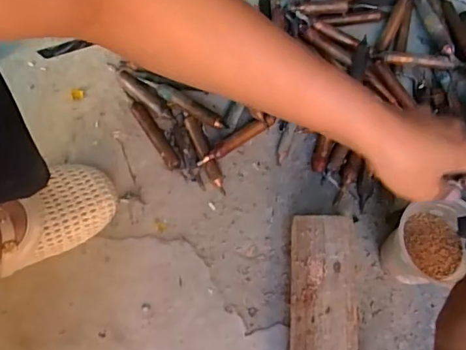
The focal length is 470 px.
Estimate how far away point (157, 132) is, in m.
0.621
